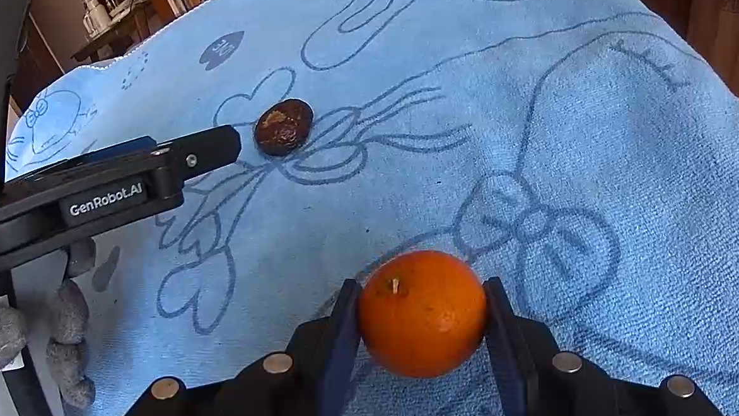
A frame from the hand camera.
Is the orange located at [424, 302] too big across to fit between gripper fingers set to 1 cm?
Yep.
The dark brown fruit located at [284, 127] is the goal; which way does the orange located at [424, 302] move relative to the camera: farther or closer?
Farther.
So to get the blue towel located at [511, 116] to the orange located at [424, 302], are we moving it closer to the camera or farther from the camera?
Closer.
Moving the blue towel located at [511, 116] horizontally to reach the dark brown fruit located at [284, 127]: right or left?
Left.
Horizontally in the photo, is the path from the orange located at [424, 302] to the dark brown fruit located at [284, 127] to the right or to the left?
Left.
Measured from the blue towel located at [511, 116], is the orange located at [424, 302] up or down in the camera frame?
Down.
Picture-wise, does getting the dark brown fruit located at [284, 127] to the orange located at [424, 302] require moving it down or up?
Down.
